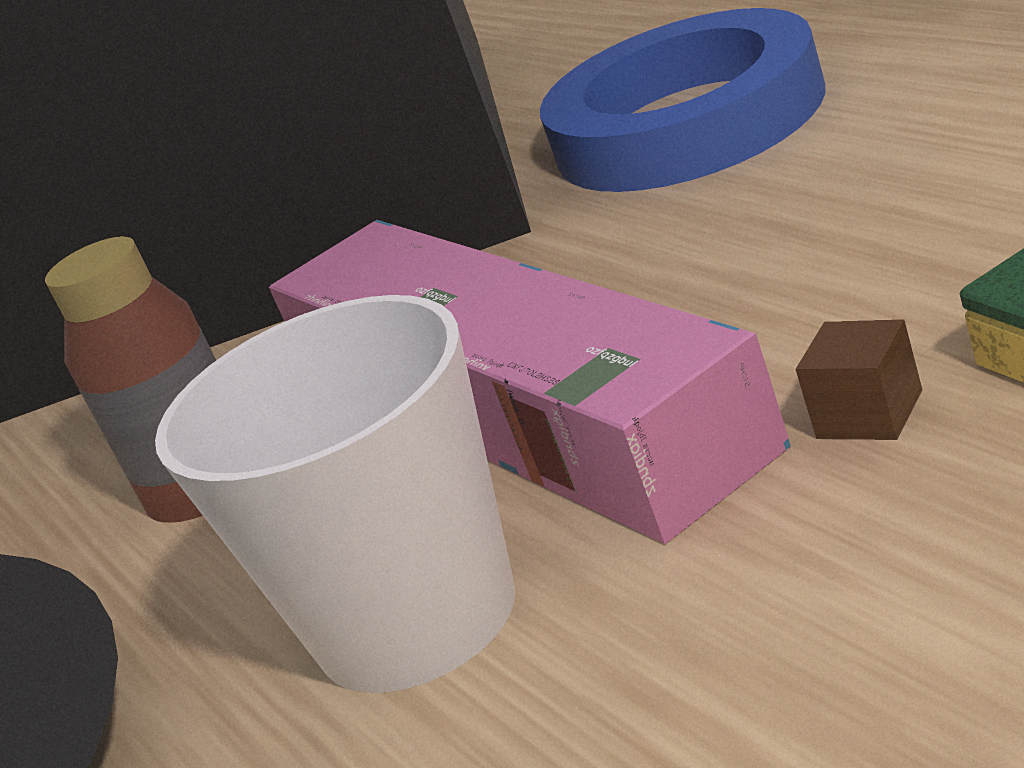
* **the bottle seen at x=129, y=359 distance from lens:** 52.3 cm.
* **the cube seen at x=859, y=380 depth value:** 45.2 cm.
* **d(the bottle seen at x=129, y=359, the surface at x=10, y=30):** 15.2 cm.
* **the cup seen at x=364, y=507 z distance from camera:** 40.1 cm.
* **the surface at x=695, y=396 depth (from camera):** 44.6 cm.
